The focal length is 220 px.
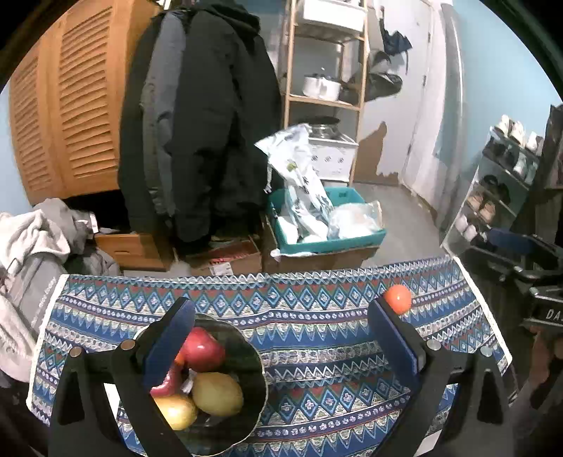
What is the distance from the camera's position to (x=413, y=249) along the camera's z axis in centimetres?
115.9

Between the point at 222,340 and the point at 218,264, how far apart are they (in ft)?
1.482

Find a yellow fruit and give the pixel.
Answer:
(176, 411)

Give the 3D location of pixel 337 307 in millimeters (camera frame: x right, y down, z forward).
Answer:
(117, 143, 413)

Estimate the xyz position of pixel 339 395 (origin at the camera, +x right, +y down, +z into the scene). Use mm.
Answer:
(96, 256, 271)

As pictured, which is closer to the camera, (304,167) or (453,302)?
(453,302)

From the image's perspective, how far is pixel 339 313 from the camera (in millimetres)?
404

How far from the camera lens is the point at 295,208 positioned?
0.636 m

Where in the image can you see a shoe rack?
(500, 183)

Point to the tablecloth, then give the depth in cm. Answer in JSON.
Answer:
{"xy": [299, 316], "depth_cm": 37.9}

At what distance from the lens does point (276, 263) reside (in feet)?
2.116

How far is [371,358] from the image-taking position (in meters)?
0.332

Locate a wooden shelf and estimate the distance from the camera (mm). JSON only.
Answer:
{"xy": [326, 102], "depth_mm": 665}

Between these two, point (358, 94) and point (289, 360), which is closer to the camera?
point (289, 360)

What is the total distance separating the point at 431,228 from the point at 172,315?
5.716ft

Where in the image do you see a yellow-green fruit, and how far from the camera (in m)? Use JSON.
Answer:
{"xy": [218, 394], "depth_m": 0.224}

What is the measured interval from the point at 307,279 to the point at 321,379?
0.209 metres

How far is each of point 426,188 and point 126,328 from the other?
6.931ft

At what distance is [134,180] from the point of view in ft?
1.659

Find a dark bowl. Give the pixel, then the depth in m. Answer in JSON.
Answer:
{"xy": [252, 355], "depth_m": 0.289}

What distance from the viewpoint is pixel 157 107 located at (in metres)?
0.398

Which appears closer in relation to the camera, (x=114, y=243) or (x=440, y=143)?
(x=114, y=243)

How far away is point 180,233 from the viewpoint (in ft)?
1.902
